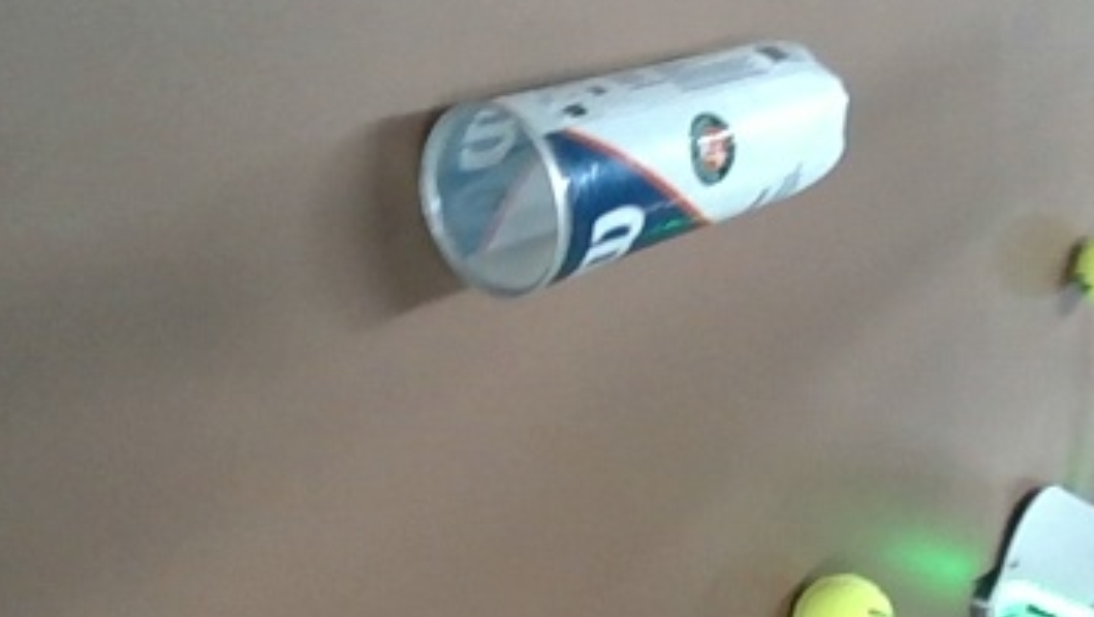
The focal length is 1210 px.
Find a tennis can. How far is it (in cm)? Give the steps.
Pixel: (636, 165)
Edge pixels: (616, 72), (655, 244)
Span in pixels = √((655 - 616)² + (244 - 72)²) = 176 px
Actual span ≈ 7.2 cm
Distance = focal length · actual span / span in pixels = 1210 · 7.2 / 176 = 49.5 cm
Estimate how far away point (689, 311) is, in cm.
63.5
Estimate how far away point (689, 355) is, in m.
0.645
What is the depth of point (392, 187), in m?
0.467
